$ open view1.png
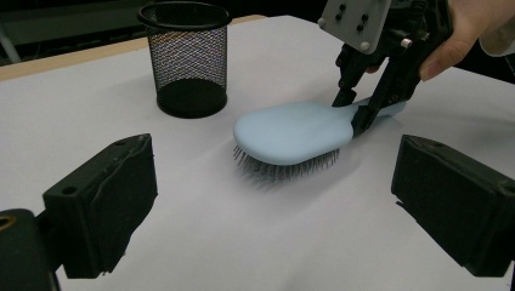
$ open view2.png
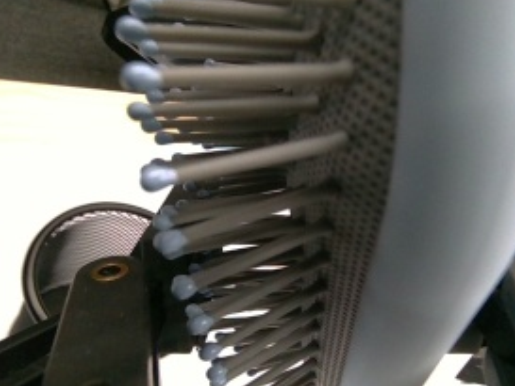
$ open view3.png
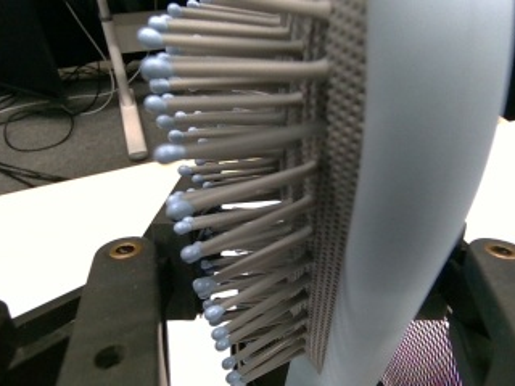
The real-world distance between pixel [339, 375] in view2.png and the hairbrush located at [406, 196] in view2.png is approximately 47 mm.
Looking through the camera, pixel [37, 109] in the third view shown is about 1524 mm away.
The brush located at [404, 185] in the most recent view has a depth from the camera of 50 mm.
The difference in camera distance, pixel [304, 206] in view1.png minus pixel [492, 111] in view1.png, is -148 mm.
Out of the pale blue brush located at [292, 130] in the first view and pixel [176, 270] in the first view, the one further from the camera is the pale blue brush located at [292, 130] in the first view.
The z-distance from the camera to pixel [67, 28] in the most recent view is 1506 mm.
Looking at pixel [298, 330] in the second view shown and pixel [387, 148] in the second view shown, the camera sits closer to pixel [387, 148] in the second view shown.
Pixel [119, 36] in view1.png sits 1888 mm from the camera.
